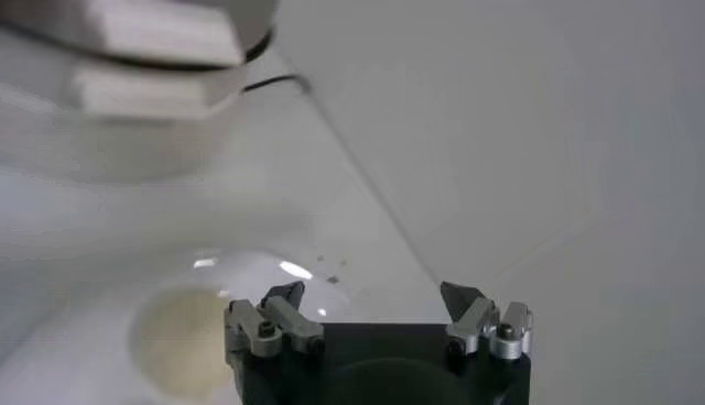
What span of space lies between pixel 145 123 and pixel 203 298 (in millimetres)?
188

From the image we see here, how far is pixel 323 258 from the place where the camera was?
38.5 cm

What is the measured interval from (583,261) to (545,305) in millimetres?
77

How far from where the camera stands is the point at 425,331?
0.164m

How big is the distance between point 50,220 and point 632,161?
51.3 cm

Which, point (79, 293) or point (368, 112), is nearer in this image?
point (79, 293)

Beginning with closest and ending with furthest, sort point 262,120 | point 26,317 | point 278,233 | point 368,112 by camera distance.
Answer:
point 26,317
point 278,233
point 262,120
point 368,112

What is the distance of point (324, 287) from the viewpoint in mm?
368

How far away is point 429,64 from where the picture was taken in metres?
0.447

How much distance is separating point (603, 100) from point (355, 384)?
37.0 cm

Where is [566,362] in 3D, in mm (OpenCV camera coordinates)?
(256, 193, 436)

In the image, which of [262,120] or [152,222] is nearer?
[152,222]

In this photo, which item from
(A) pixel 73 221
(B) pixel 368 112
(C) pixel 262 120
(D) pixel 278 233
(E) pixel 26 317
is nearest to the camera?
(E) pixel 26 317

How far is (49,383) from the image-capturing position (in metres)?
0.237

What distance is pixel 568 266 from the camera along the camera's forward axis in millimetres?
411

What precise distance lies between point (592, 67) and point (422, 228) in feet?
0.844

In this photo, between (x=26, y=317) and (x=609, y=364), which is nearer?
(x=26, y=317)

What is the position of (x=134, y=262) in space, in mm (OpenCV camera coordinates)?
(-182, 48, 294)

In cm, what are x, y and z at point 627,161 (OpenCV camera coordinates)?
(26.1, -4.1, 34.5)

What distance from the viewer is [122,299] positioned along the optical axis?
0.277m

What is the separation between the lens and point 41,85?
31.1 centimetres

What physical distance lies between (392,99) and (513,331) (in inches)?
15.21

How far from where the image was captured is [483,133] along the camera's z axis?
0.438 m
